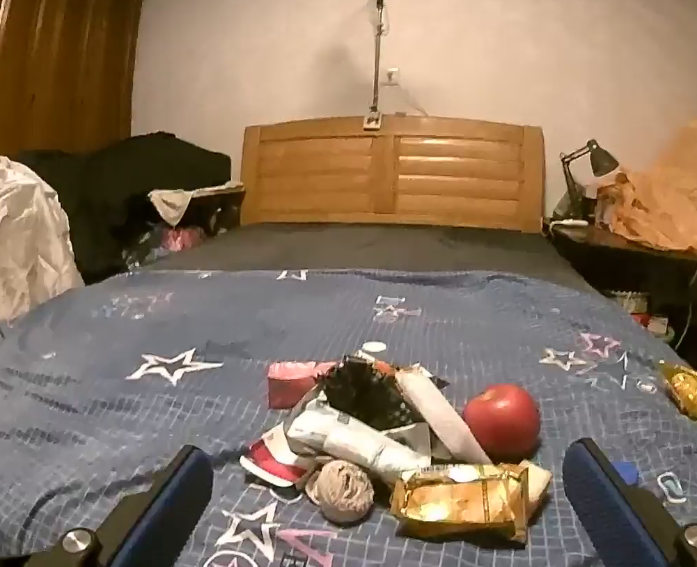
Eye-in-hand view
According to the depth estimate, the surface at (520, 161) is 6.2 ft from the camera.
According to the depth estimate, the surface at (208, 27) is 6.9 ft from the camera.
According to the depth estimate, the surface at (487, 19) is 5.9 ft from the camera.
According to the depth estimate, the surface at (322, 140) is 6.9 ft from the camera.
